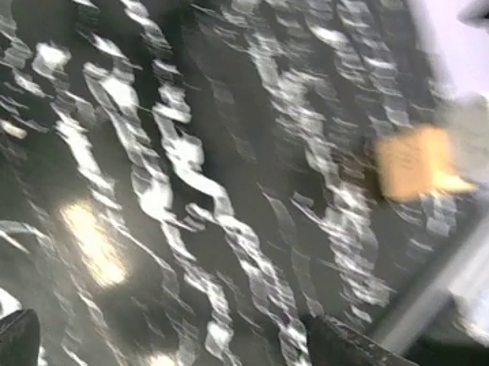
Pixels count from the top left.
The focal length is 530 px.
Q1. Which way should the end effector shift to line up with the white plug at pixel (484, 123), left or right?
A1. right

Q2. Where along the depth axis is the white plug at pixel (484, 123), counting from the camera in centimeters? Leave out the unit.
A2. 43.5

